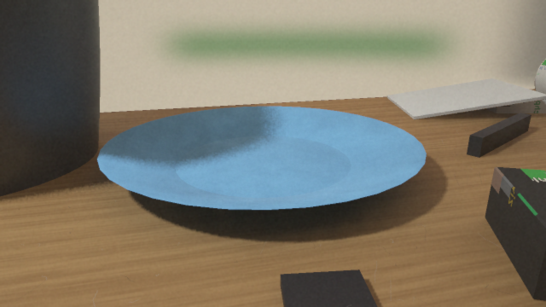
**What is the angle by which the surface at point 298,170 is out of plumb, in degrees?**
90°.

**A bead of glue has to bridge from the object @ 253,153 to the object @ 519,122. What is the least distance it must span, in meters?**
0.05 m.

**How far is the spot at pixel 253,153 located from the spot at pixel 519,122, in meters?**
0.24 m.

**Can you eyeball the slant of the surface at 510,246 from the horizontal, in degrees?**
90°.

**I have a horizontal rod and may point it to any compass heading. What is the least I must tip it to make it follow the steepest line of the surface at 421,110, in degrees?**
9°.

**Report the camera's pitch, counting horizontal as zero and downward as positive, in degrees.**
19°.

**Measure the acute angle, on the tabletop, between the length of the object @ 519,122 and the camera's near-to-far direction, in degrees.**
48°.

